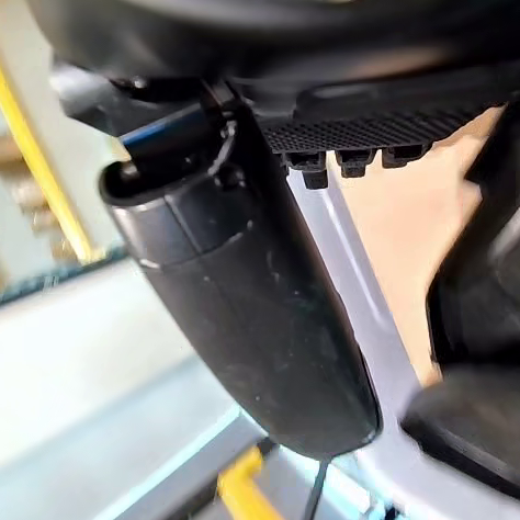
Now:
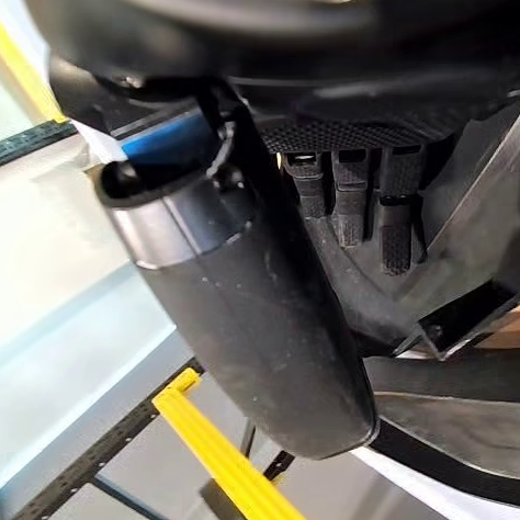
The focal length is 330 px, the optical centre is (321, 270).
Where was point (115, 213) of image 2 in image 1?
on the gripper
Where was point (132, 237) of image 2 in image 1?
on the gripper
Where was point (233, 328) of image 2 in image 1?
on the gripper
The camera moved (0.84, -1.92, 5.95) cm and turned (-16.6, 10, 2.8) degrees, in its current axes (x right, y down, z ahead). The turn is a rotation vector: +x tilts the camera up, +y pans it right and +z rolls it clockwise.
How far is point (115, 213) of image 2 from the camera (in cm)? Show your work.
Same point in image 1: it moves with the camera, so can't triangulate
Depth ≈ 5.0 cm
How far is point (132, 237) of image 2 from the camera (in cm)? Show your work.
Same point in image 1: it moves with the camera, so can't triangulate
Depth ≈ 5.2 cm
